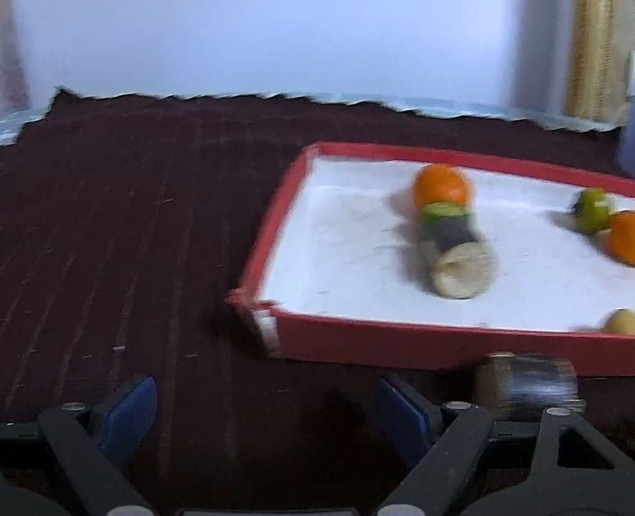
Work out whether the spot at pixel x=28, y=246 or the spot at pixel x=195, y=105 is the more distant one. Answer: the spot at pixel x=195, y=105
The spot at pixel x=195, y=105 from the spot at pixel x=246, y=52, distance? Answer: 372 mm
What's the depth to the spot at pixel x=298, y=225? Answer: 287 mm
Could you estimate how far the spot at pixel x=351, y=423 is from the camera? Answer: 175 mm
